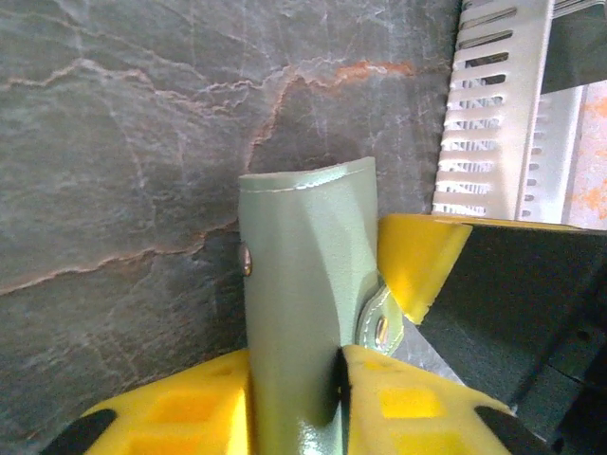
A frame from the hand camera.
In terms of depth, which comes first from the camera: point (585, 312) or point (300, 242)? point (300, 242)
am i right that point (443, 408) is further from camera than point (224, 87) nope
How much distance separates the camera from point (185, 265)? (Unit: inches) Number only. 3.4
